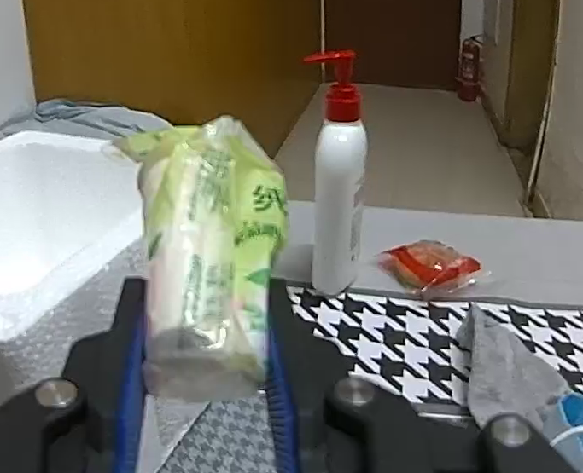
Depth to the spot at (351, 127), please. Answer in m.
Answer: 0.396m
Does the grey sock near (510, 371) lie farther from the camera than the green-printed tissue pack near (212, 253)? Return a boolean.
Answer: true
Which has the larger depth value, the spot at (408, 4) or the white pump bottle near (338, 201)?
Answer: the spot at (408, 4)
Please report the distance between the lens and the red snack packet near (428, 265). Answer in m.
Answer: 0.452m
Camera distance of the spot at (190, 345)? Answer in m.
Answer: 0.100m
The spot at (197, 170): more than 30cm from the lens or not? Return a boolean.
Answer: false
